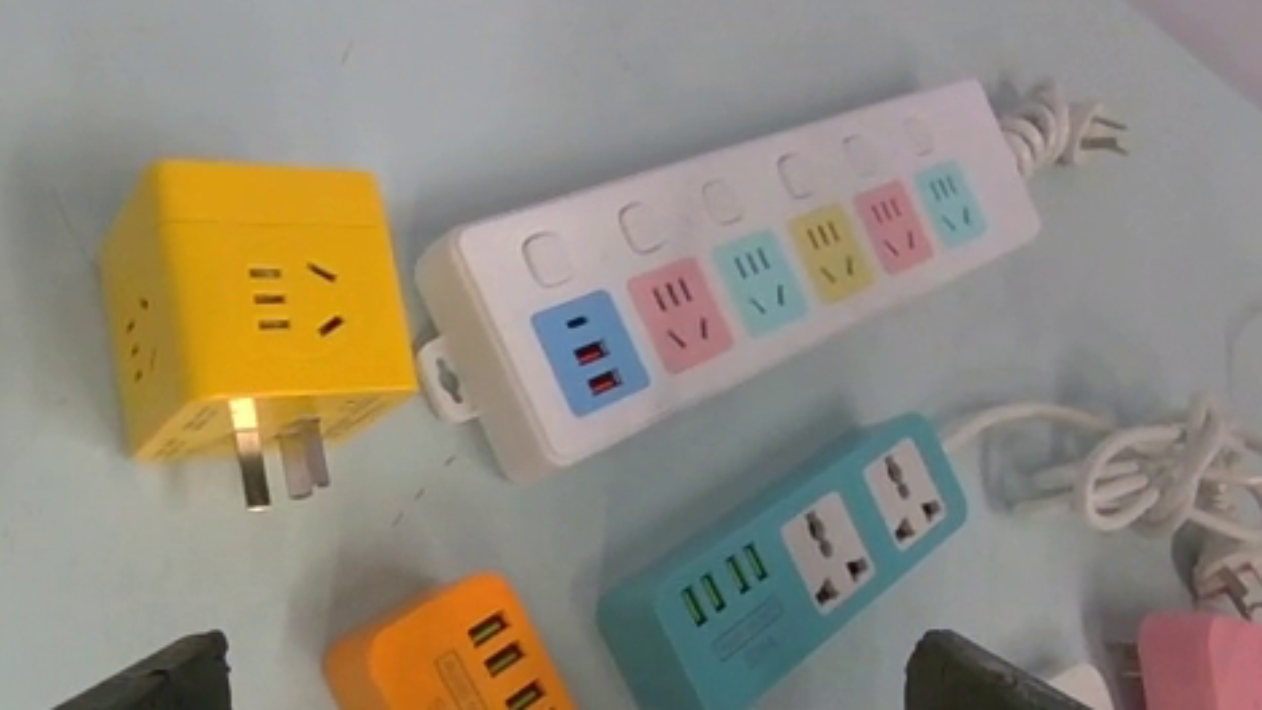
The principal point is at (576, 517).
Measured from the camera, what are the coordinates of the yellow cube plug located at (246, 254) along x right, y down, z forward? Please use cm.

(-7.7, -6.1, 27.0)

